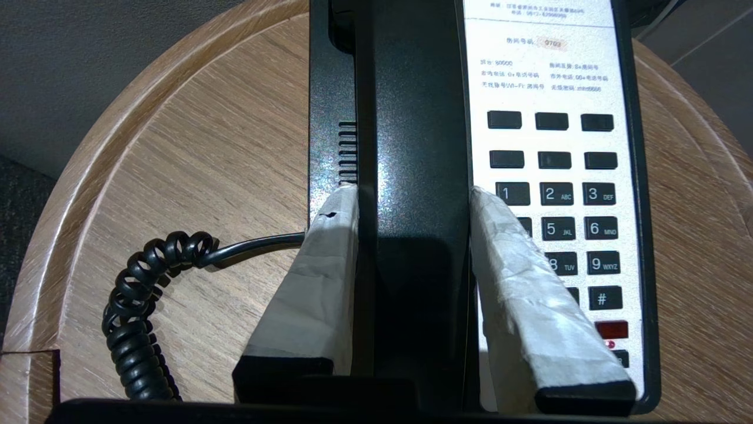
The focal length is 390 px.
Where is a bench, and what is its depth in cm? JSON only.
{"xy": [193, 165], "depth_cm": 19.4}
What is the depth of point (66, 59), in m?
0.33
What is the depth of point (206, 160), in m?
0.20
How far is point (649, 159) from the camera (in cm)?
23.1
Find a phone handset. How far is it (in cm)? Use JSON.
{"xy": [411, 176], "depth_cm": 10.2}
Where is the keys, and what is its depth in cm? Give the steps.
Pixel: (555, 195)
Opposite edges: (540, 194), (573, 194)
Apparent size = 573 - 540 = 33 px
Actual size ~ 1.5 cm
Distance = focal length * actual size / apparent size = 390 * 1.5 / 33 = 17.7 cm
